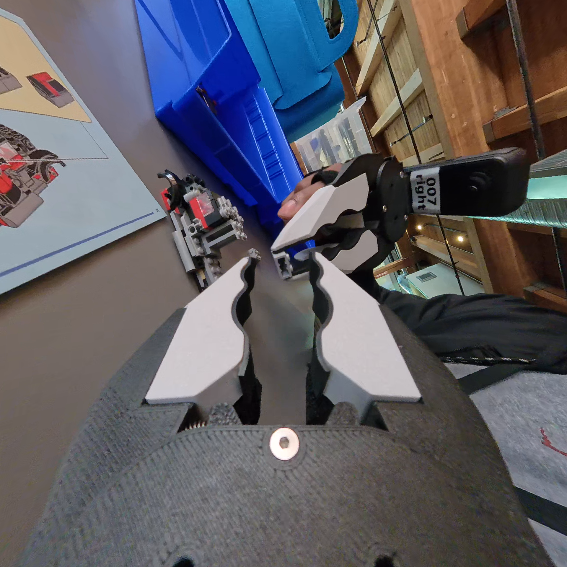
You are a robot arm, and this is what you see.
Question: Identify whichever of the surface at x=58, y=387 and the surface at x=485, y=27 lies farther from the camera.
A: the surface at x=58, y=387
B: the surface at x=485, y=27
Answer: B

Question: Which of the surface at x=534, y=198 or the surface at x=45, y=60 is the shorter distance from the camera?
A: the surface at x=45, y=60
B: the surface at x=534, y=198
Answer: A

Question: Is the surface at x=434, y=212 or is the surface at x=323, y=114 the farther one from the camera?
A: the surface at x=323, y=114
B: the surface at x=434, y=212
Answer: A

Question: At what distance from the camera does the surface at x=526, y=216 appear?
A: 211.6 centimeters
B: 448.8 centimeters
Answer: A

